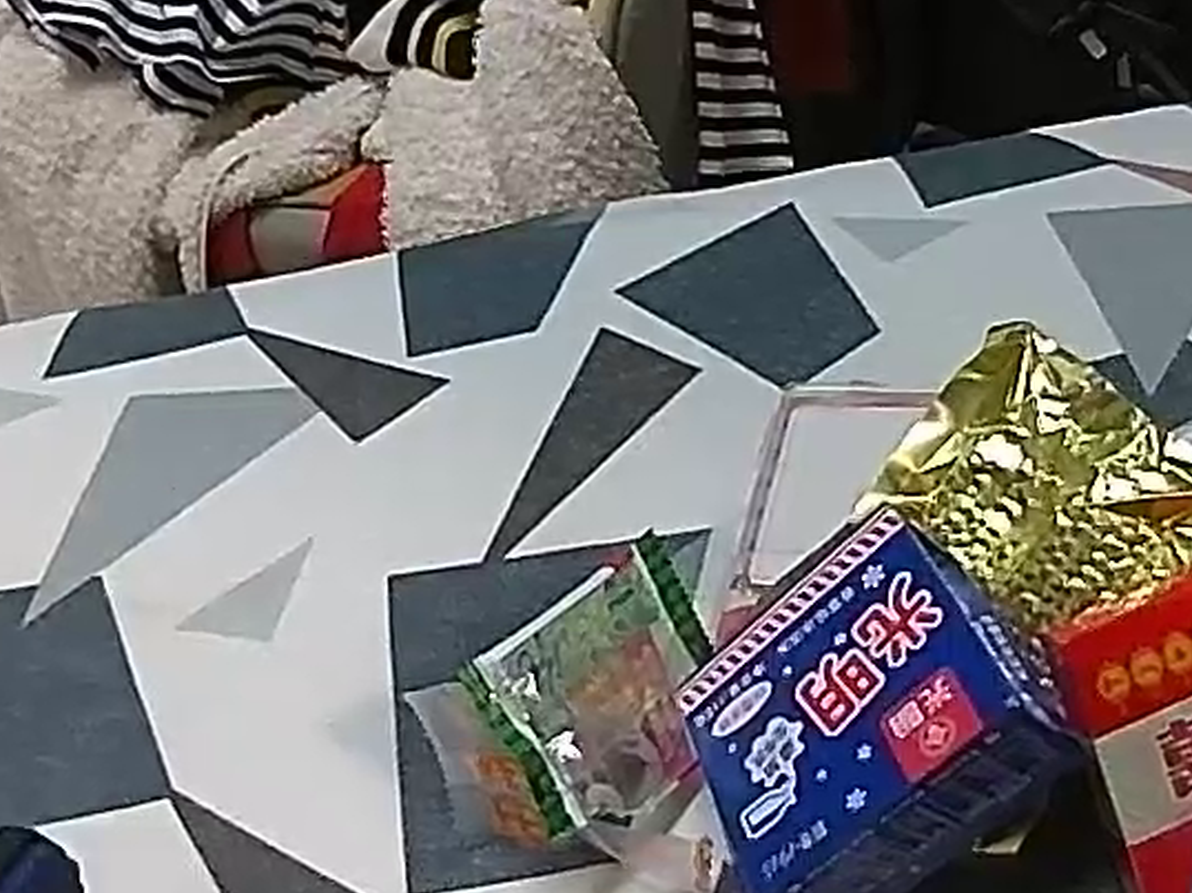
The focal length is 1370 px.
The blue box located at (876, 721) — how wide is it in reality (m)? roughly 0.088 metres
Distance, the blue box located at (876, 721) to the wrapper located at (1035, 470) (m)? roughly 0.098 metres
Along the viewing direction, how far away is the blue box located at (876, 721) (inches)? roughly 12.8 inches
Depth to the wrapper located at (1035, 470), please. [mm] roughly 378 millimetres
